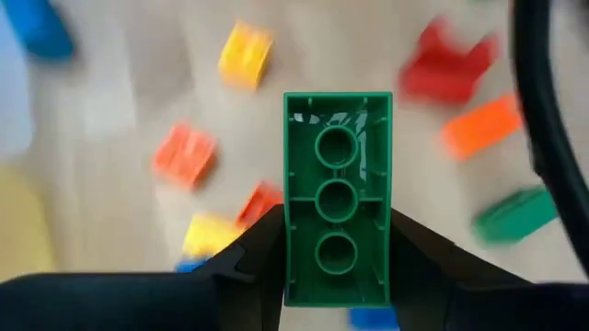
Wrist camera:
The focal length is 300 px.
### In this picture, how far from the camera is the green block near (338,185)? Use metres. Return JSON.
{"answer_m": 0.089}

